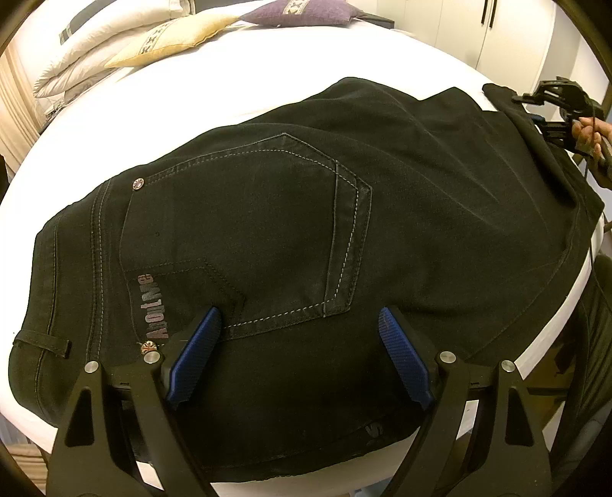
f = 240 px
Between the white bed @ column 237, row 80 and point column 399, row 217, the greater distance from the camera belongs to the white bed @ column 237, row 80.
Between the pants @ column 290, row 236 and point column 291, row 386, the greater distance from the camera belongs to the pants @ column 290, row 236.
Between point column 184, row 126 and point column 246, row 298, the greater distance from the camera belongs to point column 184, row 126.
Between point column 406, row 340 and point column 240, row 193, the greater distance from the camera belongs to point column 240, row 193.
